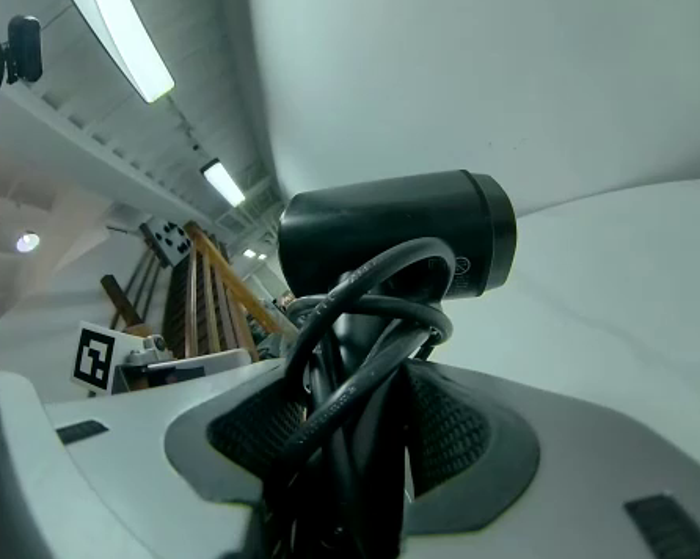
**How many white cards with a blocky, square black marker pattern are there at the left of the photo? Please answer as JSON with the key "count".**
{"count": 1}

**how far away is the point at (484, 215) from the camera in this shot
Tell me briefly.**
Depth: 10.7 cm.

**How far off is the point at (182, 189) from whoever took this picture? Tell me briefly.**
Roughly 227.1 cm from the viewpoint.

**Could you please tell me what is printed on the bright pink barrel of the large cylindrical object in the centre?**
The barrel is black, not pink.

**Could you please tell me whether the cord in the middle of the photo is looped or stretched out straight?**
The cord is looped around itself.

